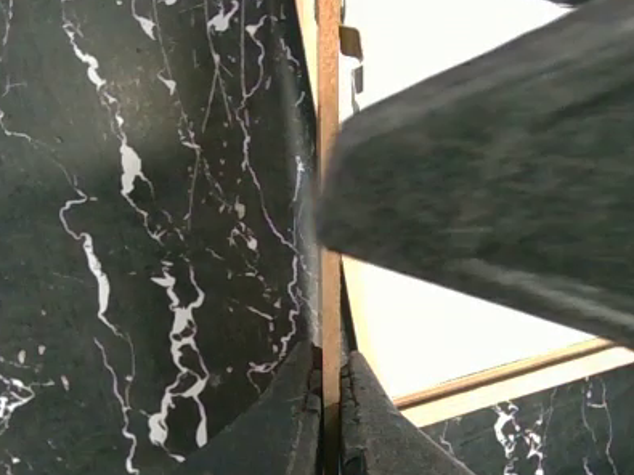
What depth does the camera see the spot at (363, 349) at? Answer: 452 millimeters
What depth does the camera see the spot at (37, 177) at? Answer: 397 millimeters
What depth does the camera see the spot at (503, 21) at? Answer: 444 millimeters
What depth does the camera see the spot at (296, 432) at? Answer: 94 millimeters
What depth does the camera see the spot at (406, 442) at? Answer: 90 millimeters
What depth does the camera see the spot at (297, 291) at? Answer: 443 millimeters
